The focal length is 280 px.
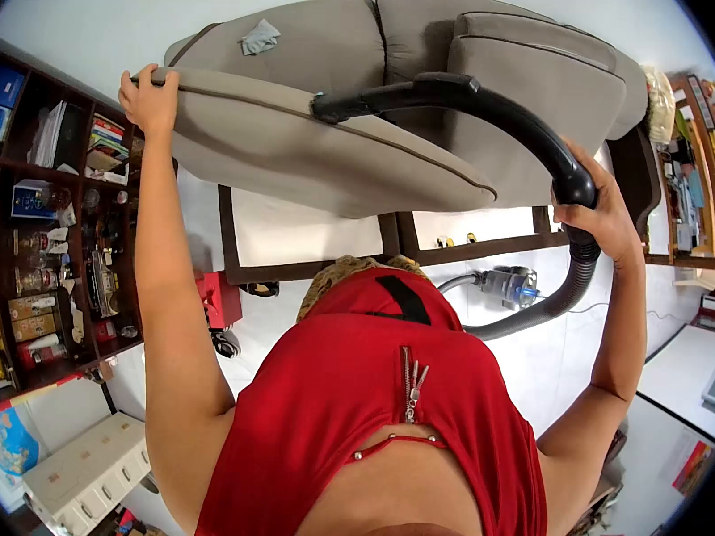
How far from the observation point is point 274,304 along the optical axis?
4.720 feet

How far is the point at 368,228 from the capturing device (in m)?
1.178

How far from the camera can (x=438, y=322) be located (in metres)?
0.354

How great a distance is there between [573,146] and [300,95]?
0.390 metres

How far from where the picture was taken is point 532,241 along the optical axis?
1.171 meters

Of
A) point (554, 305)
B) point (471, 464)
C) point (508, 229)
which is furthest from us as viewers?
point (508, 229)

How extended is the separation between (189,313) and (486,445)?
336mm

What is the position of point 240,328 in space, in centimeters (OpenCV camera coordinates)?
(-66.7, 36.0, 146.0)

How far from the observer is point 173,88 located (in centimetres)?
27.1

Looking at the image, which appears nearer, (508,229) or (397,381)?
(397,381)

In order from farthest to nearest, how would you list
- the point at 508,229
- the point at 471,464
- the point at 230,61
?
1. the point at 508,229
2. the point at 230,61
3. the point at 471,464

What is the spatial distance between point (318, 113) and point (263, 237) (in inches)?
34.33

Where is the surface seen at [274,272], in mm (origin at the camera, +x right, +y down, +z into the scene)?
(-377, 25, 1219)

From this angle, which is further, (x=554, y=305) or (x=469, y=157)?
(x=469, y=157)

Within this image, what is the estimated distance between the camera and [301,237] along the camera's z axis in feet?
3.774

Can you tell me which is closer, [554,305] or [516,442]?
[516,442]

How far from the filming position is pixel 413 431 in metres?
0.198

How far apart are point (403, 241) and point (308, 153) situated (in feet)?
2.599

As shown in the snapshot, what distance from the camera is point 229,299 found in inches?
50.85

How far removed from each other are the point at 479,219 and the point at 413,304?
1010 mm

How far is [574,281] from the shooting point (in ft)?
0.942

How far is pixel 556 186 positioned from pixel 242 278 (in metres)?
1.274

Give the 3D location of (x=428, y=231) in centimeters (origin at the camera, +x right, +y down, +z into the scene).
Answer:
(32.2, -16.4, 121.4)
